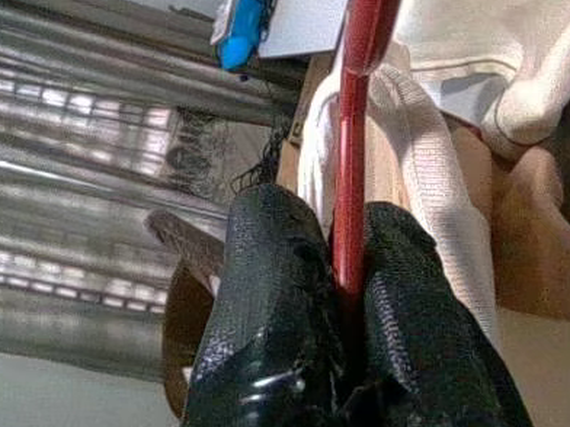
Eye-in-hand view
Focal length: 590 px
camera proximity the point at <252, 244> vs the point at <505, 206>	The point at <252, 244>
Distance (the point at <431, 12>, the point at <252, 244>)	17.7 centimeters
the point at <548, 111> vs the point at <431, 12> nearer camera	The point at <548, 111>
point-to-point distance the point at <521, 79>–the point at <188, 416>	17.6 centimeters
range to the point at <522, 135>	21.0 centimeters
